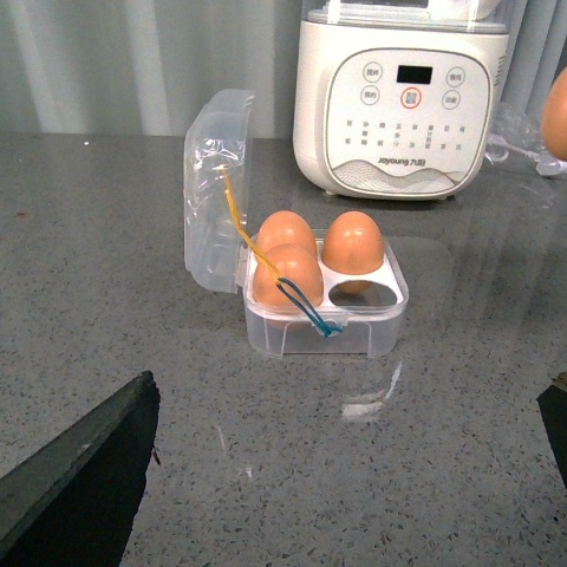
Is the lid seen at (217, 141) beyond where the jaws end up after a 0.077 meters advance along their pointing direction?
yes
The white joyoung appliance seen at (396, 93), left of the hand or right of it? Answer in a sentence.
Relative to my fingers, the white joyoung appliance seen at (396, 93) is on my right.
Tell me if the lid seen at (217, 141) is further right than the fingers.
no
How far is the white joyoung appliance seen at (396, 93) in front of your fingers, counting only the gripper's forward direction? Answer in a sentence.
Depth-wise, along the approach, the white joyoung appliance seen at (396, 93) lies in front of the fingers by 0.38 meters.
